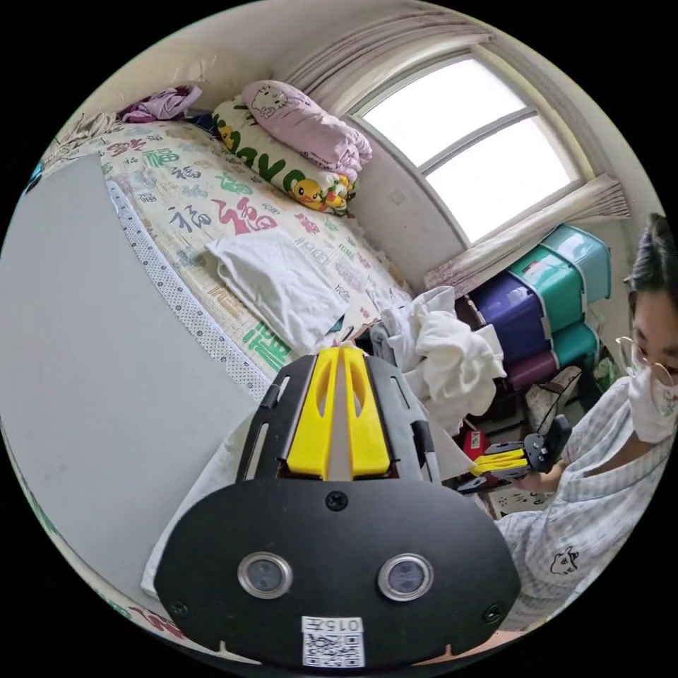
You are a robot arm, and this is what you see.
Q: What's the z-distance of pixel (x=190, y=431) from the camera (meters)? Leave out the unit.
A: 0.20
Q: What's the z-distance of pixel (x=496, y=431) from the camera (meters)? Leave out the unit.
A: 1.09
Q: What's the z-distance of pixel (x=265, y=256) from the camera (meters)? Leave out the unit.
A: 0.41
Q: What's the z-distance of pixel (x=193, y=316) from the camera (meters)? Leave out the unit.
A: 0.27
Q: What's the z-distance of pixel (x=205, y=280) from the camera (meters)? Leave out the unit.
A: 0.31
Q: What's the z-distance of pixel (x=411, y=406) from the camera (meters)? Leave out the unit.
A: 0.08
